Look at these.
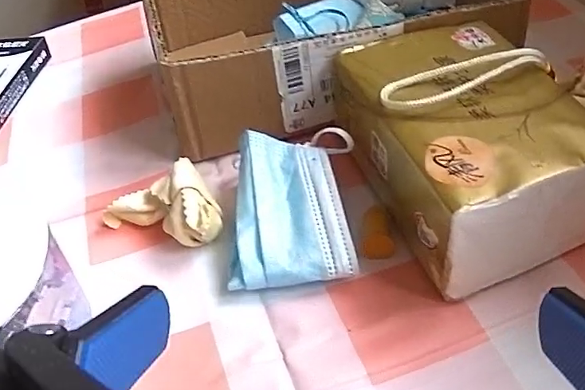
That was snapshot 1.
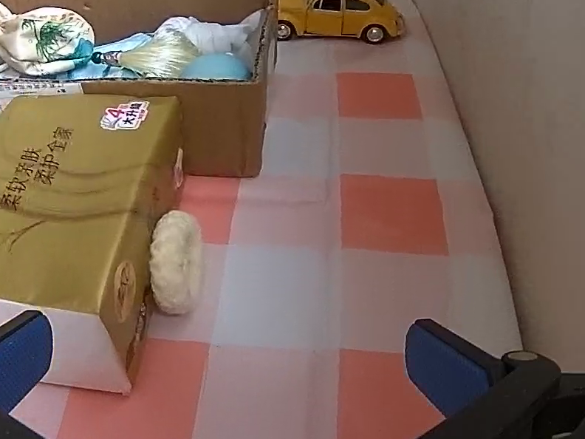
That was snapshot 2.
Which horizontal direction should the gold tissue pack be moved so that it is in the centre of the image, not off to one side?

Right.

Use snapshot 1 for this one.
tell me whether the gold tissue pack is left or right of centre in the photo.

Right.

